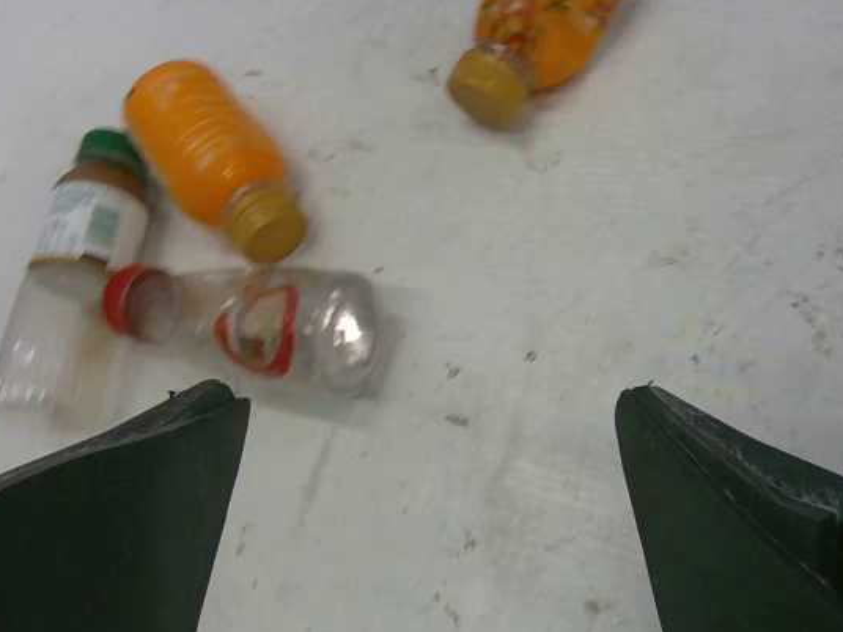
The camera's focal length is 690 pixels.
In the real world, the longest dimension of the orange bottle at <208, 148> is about 12cm.
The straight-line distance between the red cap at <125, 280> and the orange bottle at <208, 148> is 8cm.
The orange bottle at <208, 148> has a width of 6cm.
